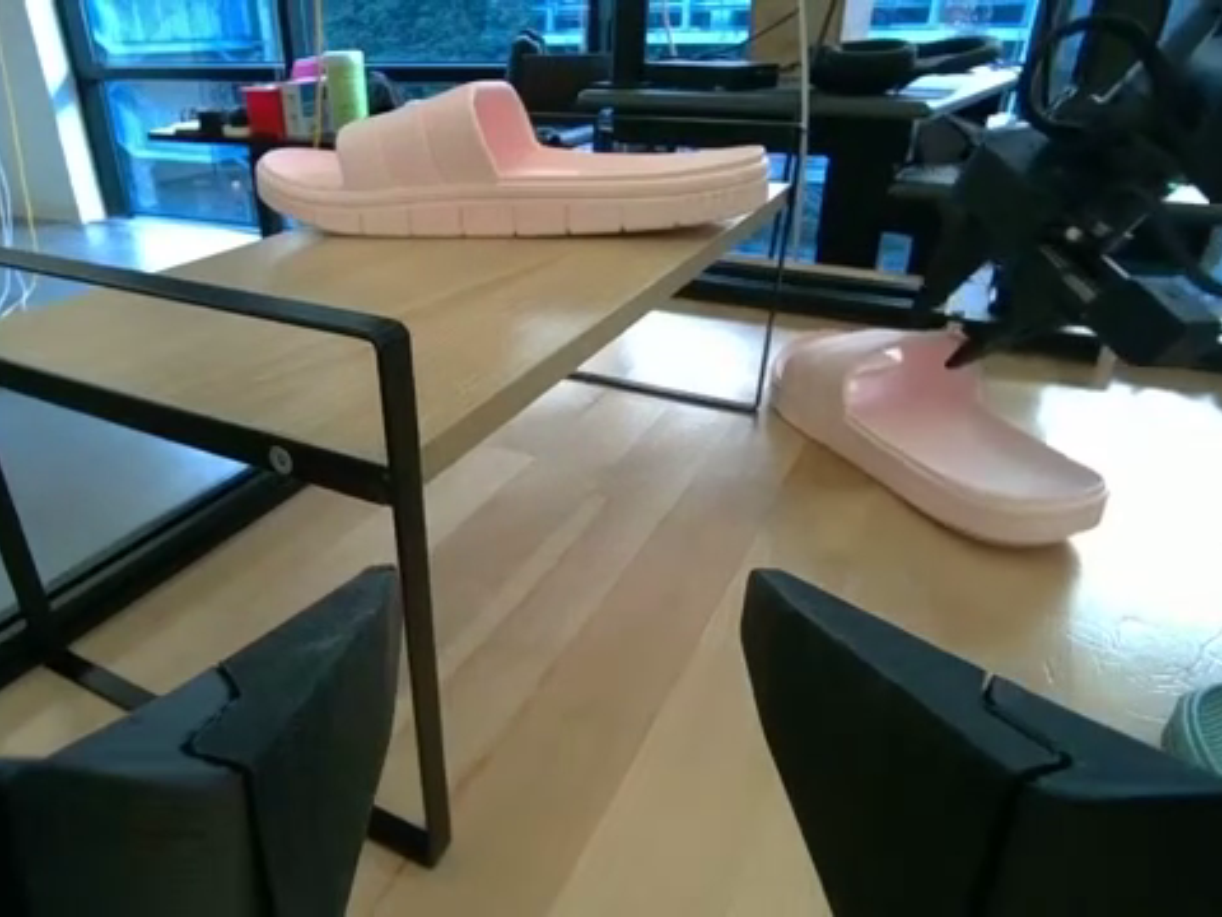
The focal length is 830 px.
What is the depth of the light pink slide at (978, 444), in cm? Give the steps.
Actual span: about 18.9 cm
Endpoints: (813, 336), (1096, 522)
Apparent span = sqrt((1096 - 813)^2 + (522 - 336)^2) = 339 px
Distance = focal length * actual span / apparent span = 830 * 18.9 / 339 = 46.3 cm
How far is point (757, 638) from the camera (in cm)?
10.2
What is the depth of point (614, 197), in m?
0.365
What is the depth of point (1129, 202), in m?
0.382
